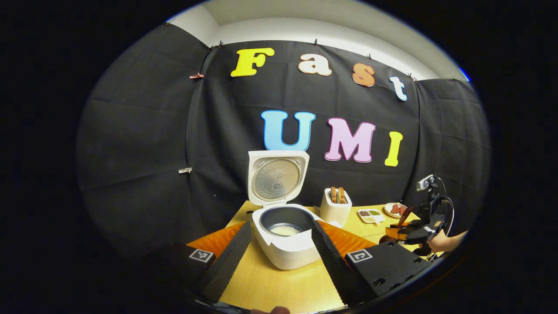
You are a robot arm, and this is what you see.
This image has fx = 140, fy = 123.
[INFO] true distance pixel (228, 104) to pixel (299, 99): 45.7 cm
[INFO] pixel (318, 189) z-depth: 90.0 cm
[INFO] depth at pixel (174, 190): 67.6 cm
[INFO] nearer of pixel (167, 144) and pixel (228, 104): Pixel (167, 144)
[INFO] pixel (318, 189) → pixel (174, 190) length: 95.4 cm
